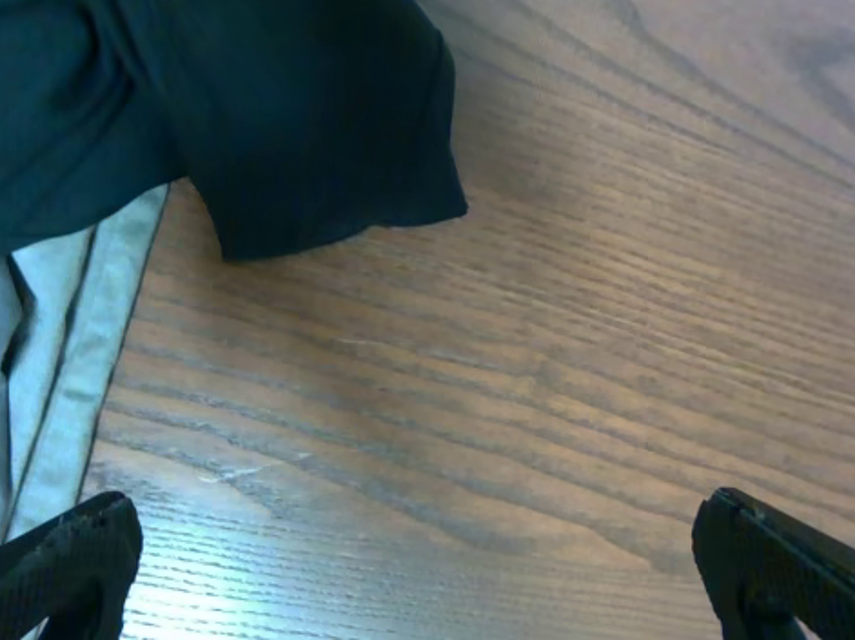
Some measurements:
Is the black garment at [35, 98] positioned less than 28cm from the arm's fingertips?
Yes
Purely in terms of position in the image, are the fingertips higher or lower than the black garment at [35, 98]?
Lower
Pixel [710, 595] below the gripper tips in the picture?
Yes
